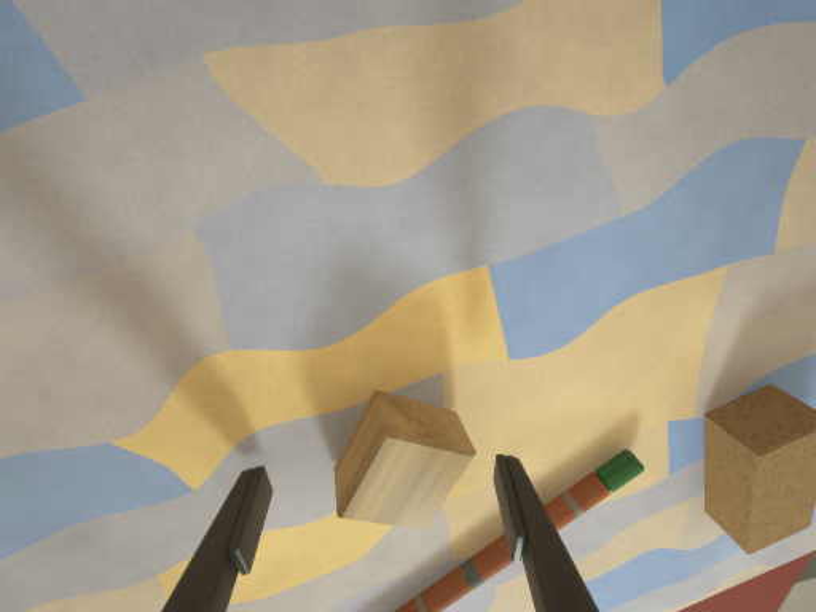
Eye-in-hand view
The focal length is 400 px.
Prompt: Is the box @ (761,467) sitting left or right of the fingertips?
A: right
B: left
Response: A: right

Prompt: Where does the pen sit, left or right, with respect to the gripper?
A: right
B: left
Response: A: right

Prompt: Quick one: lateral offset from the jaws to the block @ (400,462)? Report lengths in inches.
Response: 0.2 inches to the right.

